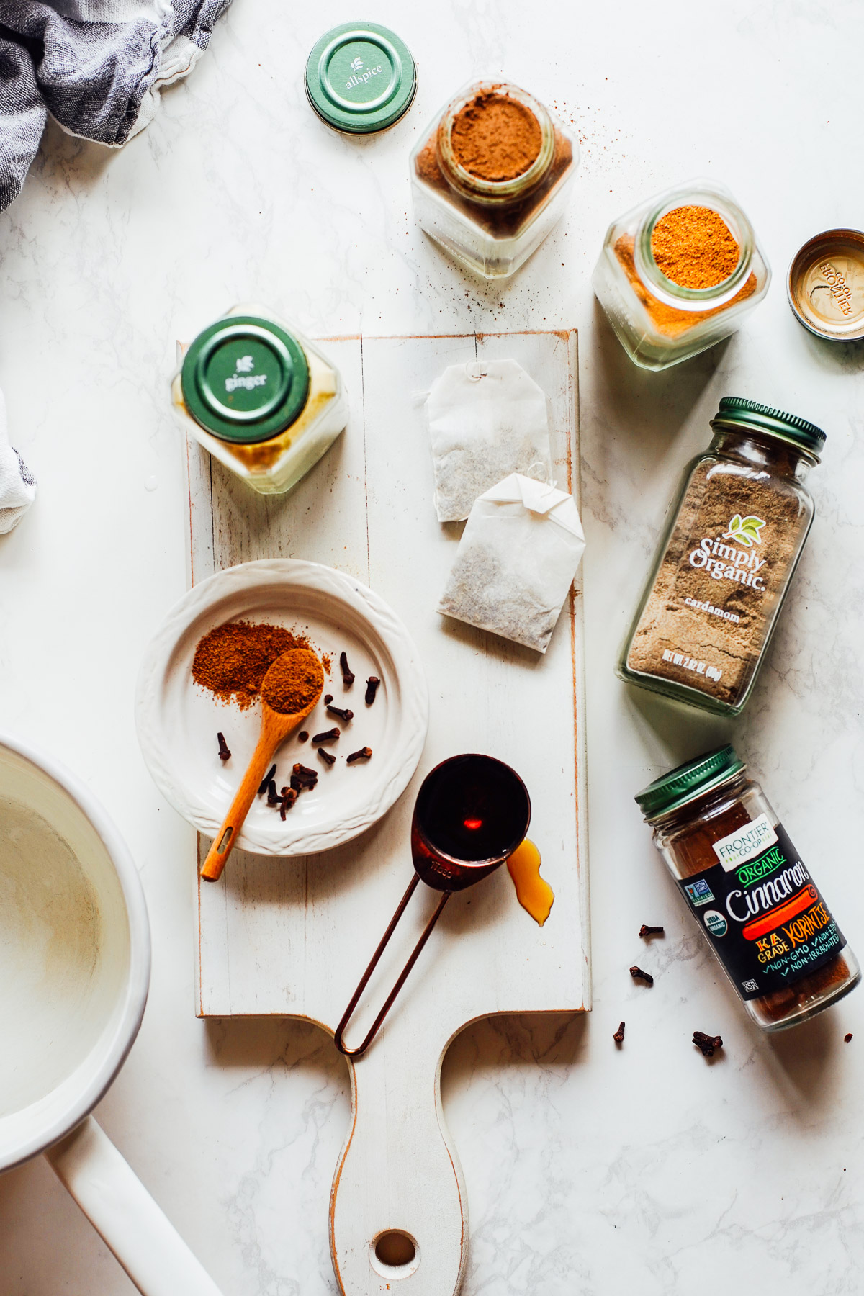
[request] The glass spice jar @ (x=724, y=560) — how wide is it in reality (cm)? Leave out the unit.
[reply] 4.9
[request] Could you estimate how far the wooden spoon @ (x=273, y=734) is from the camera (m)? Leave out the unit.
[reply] 0.420
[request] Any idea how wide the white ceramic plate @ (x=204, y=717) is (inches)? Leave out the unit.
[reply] 4.4
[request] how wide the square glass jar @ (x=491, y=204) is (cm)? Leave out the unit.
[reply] 5.6
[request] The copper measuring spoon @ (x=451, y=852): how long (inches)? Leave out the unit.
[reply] 4.8
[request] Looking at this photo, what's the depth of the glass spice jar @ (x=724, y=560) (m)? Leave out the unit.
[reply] 0.408
